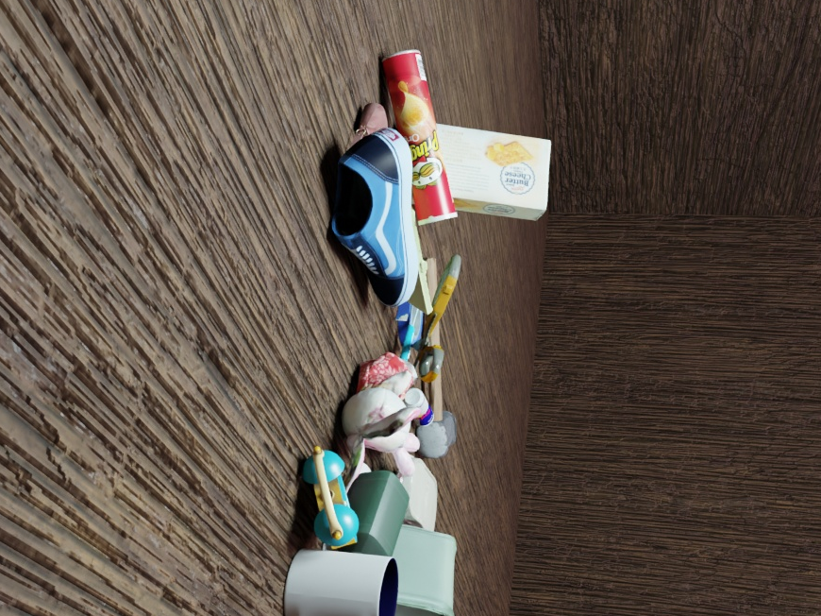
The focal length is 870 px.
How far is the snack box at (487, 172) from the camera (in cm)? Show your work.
Edge pixels: (440, 158), (550, 158)
Actual size parallel to the image plane ≈ 15.3 cm
Apparent size = 550 − 440 = 110 px
Distance from the camera = focal length × actual size ÷ apparent size = 870 × 15.3 ÷ 110 = 121.0 cm
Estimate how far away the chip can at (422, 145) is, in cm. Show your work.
Edge pixels: (400, 52), (437, 221)
Actual size parallel to the image plane ≈ 22.3 cm
Apparent size = √((437 − 400)² + (221 − 52)²) = 173 px
Distance from the camera = focal length × actual size ÷ apparent size = 870 × 22.3 ÷ 173 = 112.1 cm
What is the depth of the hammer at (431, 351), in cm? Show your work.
Edge pixels: (447, 264), (440, 457)
Actual size parallel to the image plane ≈ 31.6 cm
Apparent size = √((447 − 440)² + (457 − 264)²) = 193 px
Distance from the camera = focal length × actual size ÷ apparent size = 870 × 31.6 ÷ 193 = 142.4 cm
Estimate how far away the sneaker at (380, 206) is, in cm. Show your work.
Edge pixels: (374, 131), (390, 306)
Actual size parallel to the image plane ≈ 19.9 cm
Apparent size = √((390 − 374)² + (306 − 131)²) = 176 px
Distance from the camera = focal length × actual size ÷ apparent size = 870 × 19.9 ÷ 176 = 98.4 cm
